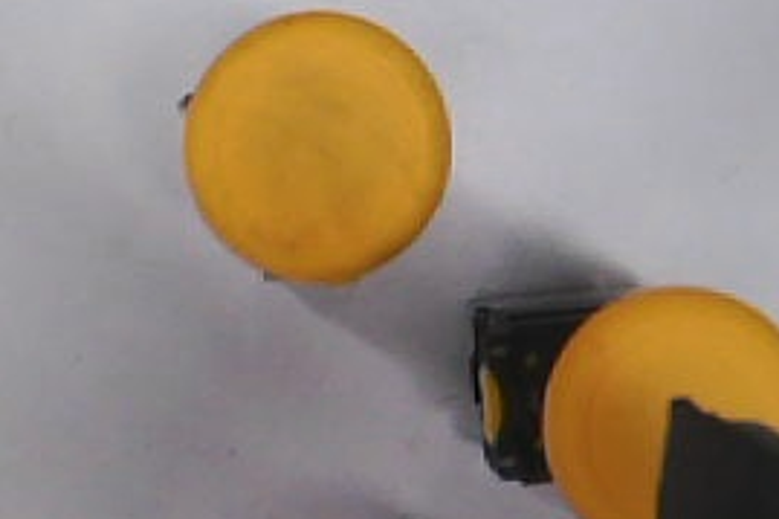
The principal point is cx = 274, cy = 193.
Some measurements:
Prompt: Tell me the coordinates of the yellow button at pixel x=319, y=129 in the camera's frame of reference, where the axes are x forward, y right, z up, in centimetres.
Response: (20.1, 0.6, 0.9)

